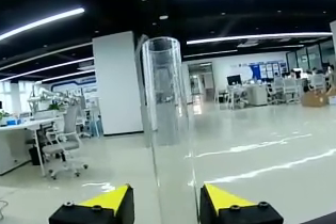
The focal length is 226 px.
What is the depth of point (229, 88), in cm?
557.9
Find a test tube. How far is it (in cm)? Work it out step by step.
Pixel: (169, 156)
Edges: (154, 164), (192, 160)
Size in pixels = sqrt((192 - 154)^2 + (164 - 160)^2) = 38 px
Real size ≈ 1.7 cm
Depth = focal length * real size / size in pixels = 226 * 1.7 / 38 = 10.1 cm
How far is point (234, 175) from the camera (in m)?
2.281
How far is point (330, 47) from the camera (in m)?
5.248
